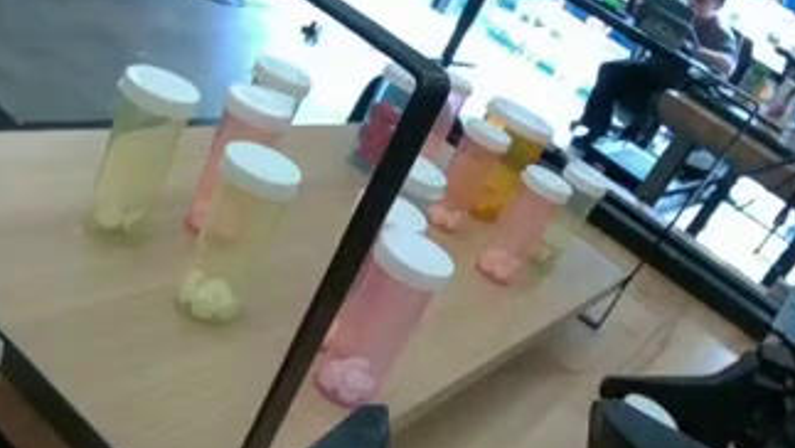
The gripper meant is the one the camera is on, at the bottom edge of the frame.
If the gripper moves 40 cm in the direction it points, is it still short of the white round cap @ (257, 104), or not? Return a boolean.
False
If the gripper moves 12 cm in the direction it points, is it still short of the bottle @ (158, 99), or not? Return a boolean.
True
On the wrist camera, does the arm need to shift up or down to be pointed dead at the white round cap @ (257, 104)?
Up
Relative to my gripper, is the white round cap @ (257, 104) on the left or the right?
Left
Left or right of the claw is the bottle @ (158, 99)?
Left
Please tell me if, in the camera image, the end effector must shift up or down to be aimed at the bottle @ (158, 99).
Up
